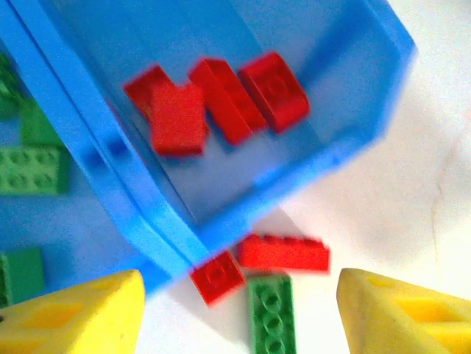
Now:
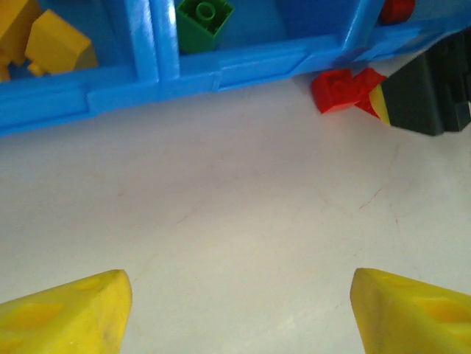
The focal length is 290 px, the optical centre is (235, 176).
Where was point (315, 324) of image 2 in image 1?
out of view
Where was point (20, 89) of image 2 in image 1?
out of view
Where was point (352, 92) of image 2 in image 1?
[232, 278]
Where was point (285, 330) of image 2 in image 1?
out of view
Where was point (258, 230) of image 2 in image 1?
out of view
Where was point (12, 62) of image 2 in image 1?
out of view
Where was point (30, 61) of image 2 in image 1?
out of view
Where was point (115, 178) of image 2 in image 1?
out of view
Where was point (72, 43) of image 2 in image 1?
out of view
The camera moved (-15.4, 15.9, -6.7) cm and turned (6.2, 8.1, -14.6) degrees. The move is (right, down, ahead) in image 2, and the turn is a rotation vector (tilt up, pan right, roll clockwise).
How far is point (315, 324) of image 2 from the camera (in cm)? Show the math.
Same point in image 1: out of view, so can't triangulate
Depth: about 23.6 cm
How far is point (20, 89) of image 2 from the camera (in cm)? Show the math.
Same point in image 1: out of view, so can't triangulate
Depth: about 14.9 cm
